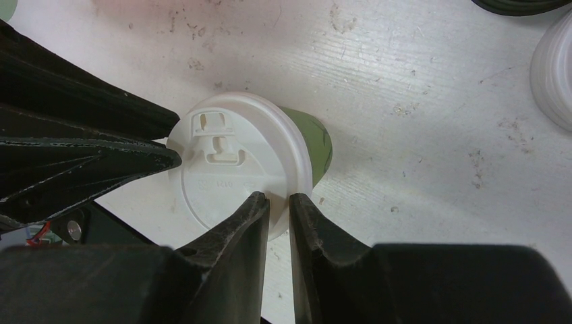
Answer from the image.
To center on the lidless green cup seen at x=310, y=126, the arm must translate right.
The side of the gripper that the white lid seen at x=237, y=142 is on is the left.
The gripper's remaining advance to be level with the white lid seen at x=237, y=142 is 2.2 centimeters.
